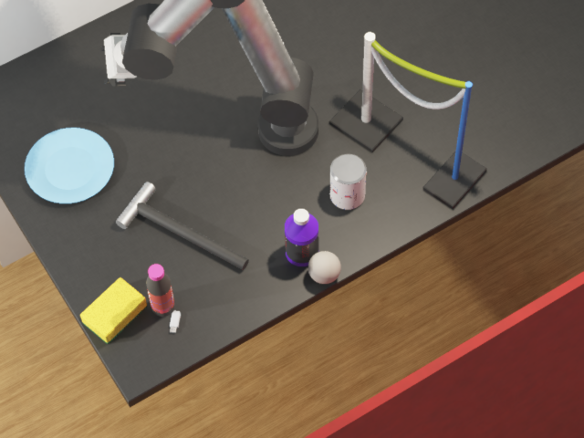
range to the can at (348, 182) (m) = 3.02
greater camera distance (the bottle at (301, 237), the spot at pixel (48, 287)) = spot at pixel (48, 287)
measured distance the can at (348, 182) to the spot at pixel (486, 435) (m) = 0.64
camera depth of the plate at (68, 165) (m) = 3.17
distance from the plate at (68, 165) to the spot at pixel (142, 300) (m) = 0.39
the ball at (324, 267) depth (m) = 2.97
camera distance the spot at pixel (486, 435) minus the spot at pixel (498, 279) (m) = -0.75
